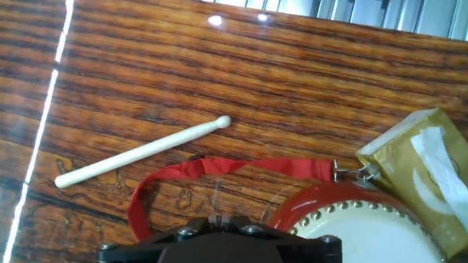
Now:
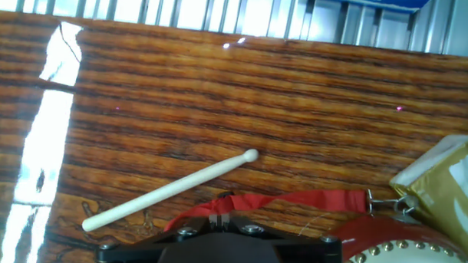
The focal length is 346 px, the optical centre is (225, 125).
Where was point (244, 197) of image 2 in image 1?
[214, 161]
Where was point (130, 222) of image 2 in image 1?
[102, 182]
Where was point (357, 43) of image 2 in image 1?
[332, 18]
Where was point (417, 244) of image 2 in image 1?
[371, 205]
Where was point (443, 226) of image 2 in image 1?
[401, 194]
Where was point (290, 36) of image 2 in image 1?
[268, 8]
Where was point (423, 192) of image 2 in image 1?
[384, 160]
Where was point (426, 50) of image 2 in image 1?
[399, 28]
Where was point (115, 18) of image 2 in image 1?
out of view
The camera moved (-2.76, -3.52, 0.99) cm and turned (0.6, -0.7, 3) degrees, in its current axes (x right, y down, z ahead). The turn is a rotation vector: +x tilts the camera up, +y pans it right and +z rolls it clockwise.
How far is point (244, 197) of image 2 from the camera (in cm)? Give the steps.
Match in image 1: (214, 161)
Lens distortion: small
Corrected for the turn = (214, 161) rotated by (-0.6, 0.7, -3) degrees = (220, 165)
Disparity in y = 165 - 197 = -32 px
Pixels from centre = 165 - 125 = 40 px
Depth = (focal length * move down - pixels from centre * move ahead) / disparity = (346 * (-3.52) - 40 * 0.99) / (-32) = (-1217.92 - 39.6) / (-32) = -1257.52 / (-32) = 39.3 cm
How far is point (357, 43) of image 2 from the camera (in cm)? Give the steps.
Match in image 1: (332, 18)
Lens distortion: small
Corrected for the turn = (332, 18) rotated by (-0.6, 0.7, -3) degrees = (331, 16)
Disparity in y = 16 - 43 = -27 px
Pixels from centre = 16 - 125 = -109 px
Depth = (focal length * move down - pixels from centre * move ahead) / disparity = (346 * (-3.52) - (-109) * 0.99) / (-27) = (-1217.92 - (-107.91)) / (-27) = -1110.01 / (-27) = 41.1 cm
